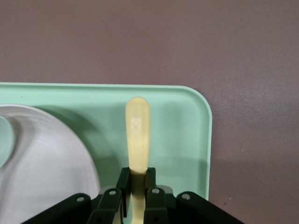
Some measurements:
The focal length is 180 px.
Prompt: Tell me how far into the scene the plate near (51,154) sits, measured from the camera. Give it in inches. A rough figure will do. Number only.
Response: 8

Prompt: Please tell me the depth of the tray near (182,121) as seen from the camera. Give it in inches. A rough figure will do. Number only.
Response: 8

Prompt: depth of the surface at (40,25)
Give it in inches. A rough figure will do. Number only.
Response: 9

